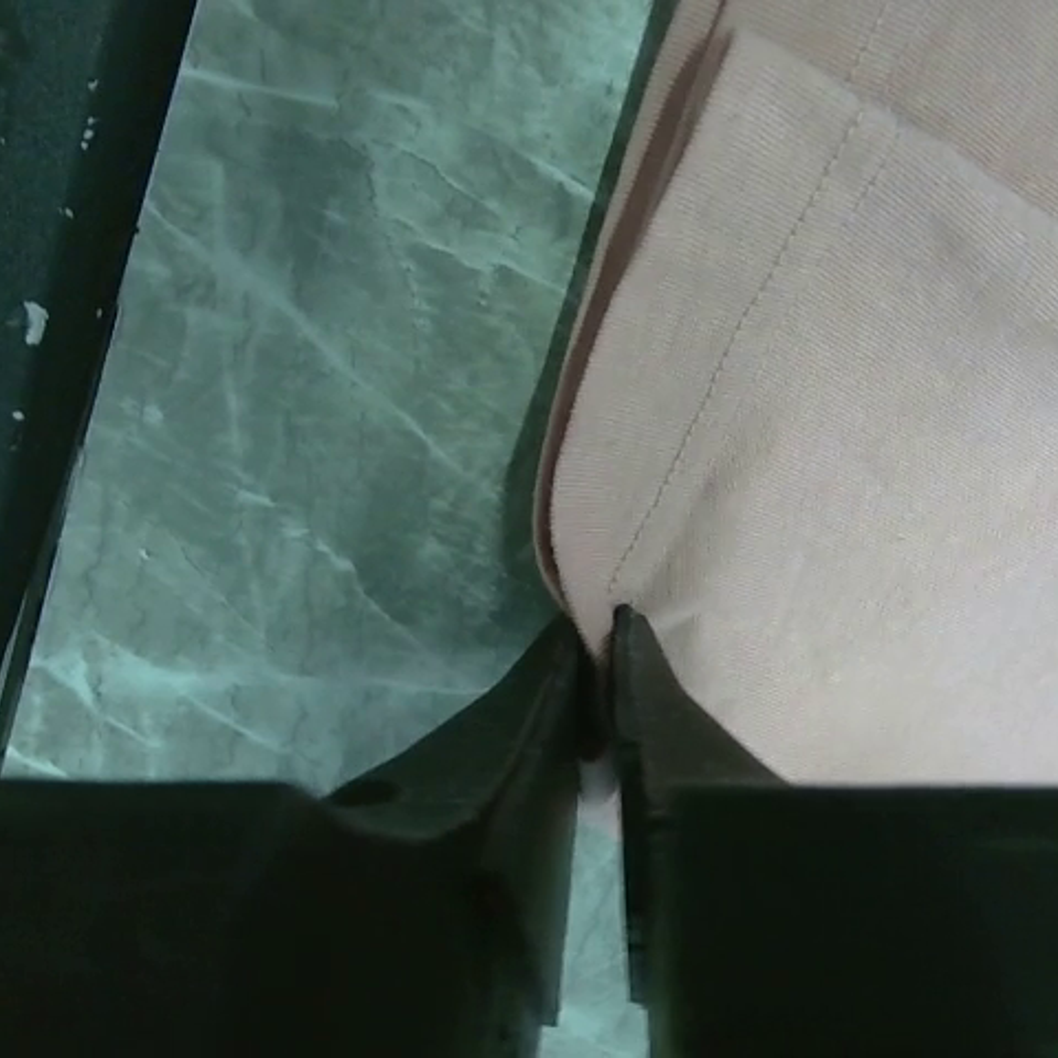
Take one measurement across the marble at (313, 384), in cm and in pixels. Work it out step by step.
Physical size ~ 6.0 cm
Endpoints: (111, 352), (538, 420)
Size in the image = sqrt((538 - 111)**2 + (420 - 352)**2) = 432 px
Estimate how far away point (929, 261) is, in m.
0.131
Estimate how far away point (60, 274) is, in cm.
11.3
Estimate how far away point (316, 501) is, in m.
0.133
